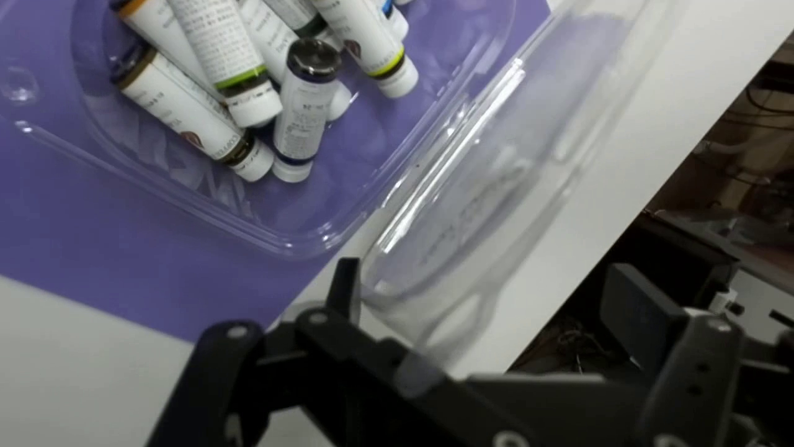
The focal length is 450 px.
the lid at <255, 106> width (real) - 2.2 cm
